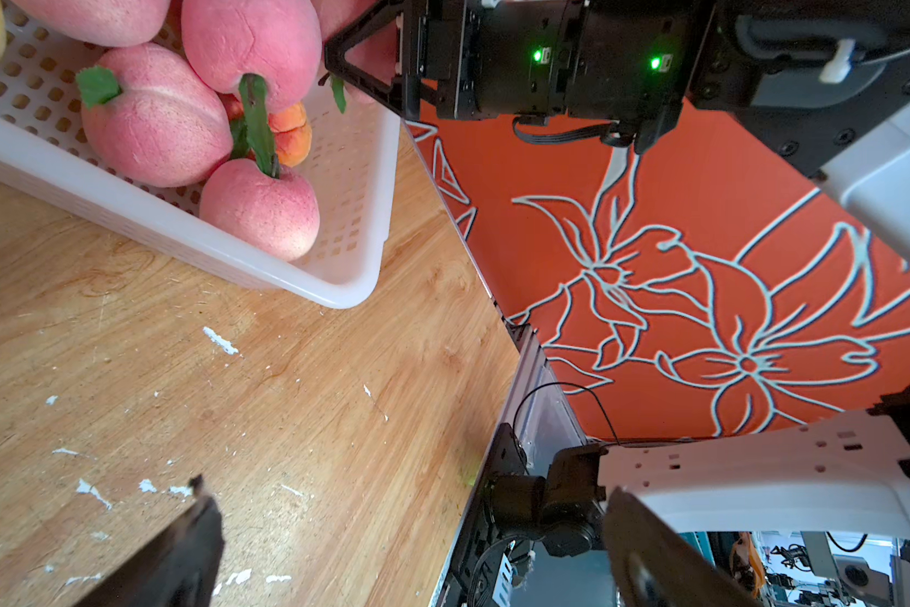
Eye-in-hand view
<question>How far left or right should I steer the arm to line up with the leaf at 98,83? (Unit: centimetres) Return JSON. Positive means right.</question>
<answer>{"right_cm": -15.0}</answer>
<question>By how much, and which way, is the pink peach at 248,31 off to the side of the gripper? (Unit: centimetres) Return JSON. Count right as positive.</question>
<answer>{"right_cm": -8.3}</answer>
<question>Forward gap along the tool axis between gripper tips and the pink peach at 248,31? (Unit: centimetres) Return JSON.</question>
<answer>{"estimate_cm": 18.0}</answer>
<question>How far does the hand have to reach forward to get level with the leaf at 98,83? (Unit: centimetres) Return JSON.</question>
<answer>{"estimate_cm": 14.6}</answer>
